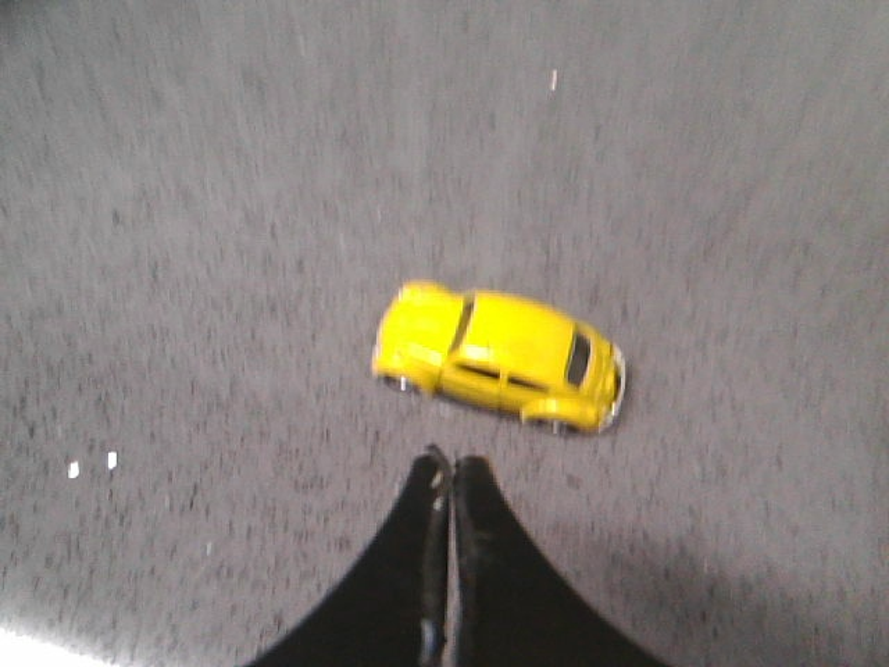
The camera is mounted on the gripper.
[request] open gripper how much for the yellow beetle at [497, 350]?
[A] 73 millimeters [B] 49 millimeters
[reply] B
